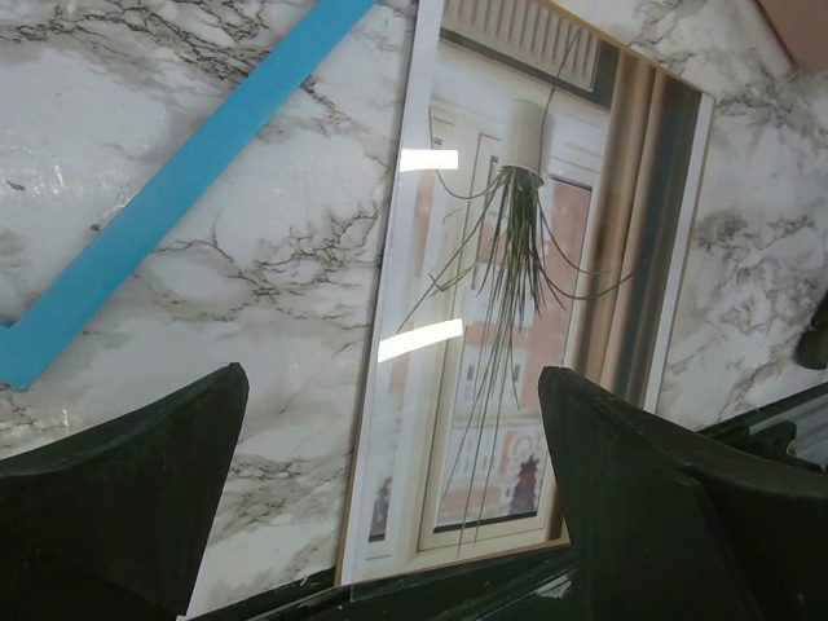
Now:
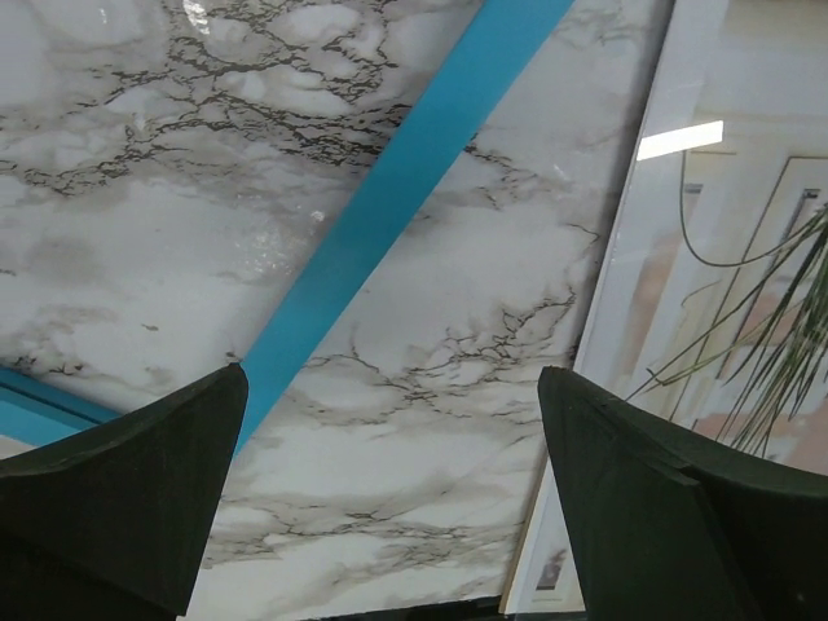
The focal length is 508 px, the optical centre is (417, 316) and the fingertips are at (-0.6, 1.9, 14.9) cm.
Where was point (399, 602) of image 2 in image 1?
[226, 594]
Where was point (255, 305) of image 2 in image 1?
[131, 180]
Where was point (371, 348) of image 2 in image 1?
[229, 237]
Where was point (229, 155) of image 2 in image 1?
[139, 51]
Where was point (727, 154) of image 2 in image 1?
[451, 124]
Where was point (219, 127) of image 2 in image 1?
[137, 29]
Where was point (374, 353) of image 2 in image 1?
[231, 243]
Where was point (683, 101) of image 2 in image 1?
[425, 89]
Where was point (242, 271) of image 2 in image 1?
[129, 145]
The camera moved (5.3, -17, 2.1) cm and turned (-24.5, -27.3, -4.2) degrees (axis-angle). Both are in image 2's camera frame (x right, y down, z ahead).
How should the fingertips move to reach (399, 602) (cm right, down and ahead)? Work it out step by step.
Match in image 1: (226, 594)
Lens distortion: small
Without the rotation = (226, 594) rotated by (24.5, 27.3, 4.2) degrees = (478, 339)
Parallax in y = 339 - 602 = -263 px
Pixels from centre = 339 - 316 = 23 px
Depth = (focal length * move down - pixels from centre * move ahead) / parallax = (508 * (-17) - 23 * 2.1) / (-263) = (-8636 - 48.3) / (-263) = -8684.3 / (-263) = 33.0 cm
Right of the camera = (x - centre x) * depth / focal length = (399 - 417) * 33.0 / 508 = -1.2 cm
Down from the camera = (y - centre y) * depth / focal length = (602 - 316) * 33.0 / 508 = 18.6 cm
Offset = (right, down, depth) - fingertips = (-1.2, 18.6, 33.0) - (-0.6, 1.9, 14.9) = (-0.6, 16.7, 18.1) cm
If I closed now, would that point be between the fingertips? no
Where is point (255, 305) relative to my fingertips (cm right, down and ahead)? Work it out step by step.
Match in image 1: (131, 180)
Lens distortion: small
Without the rotation = (131, 180) rotated by (24.5, 27.3, 4.2) degrees = (391, -76)
Parallax in y = -76 - 305 = -381 px
Pixels from centre = -76 - 316 = -392 px
Depth = (focal length * move down - pixels from centre * move ahead) / parallax = (508 * (-17) - (-392) * 2.1) / (-381) = (-8636 - (-823.2)) / (-381) = -7812.8 / (-381) = 20.5 cm
Right of the camera = (x - centre x) * depth / focal length = (255 - 417) * 20.5 / 508 = -6.5 cm
Down from the camera = (y - centre y) * depth / focal length = (305 - 316) * 20.5 / 508 = -0.4 cm
Offset = (right, down, depth) - fingertips = (-6.5, -0.4, 20.5) - (-0.6, 1.9, 14.9) = (-5.9, -2.3, 5.6) cm
If I closed now, would that point be between the fingertips? no
